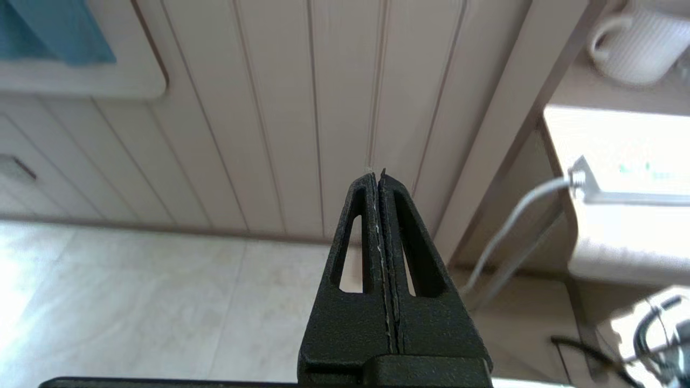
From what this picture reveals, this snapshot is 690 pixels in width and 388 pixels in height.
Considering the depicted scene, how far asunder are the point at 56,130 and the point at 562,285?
156.1 cm

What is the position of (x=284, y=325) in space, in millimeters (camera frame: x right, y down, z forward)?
(-185, 389, 1064)

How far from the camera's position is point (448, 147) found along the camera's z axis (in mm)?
808

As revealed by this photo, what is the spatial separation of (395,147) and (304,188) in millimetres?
310

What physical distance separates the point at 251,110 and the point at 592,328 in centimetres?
113.3

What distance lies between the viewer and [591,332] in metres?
1.014

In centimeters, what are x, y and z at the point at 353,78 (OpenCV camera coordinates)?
(1.7, -23.8, 70.0)

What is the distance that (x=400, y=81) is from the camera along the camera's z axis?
0.688 metres

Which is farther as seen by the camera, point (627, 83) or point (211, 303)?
point (211, 303)

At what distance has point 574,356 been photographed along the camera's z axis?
975 mm

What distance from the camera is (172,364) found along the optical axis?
3.361 ft

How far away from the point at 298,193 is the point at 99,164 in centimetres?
62.4

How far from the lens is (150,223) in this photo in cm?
131.4

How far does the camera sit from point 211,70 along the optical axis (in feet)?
2.404

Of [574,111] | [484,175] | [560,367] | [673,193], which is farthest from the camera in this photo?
[560,367]

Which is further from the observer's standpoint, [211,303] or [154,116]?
[211,303]

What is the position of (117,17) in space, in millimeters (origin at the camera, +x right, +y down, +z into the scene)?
(-426, -337, 651)

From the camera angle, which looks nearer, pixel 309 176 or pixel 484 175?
pixel 484 175

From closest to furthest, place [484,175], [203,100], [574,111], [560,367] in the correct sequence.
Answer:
[574,111]
[484,175]
[203,100]
[560,367]

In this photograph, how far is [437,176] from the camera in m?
0.888

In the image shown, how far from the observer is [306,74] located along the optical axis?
2.326 ft

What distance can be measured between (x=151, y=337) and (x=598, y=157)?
1.221 meters

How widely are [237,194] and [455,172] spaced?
64.6 centimetres
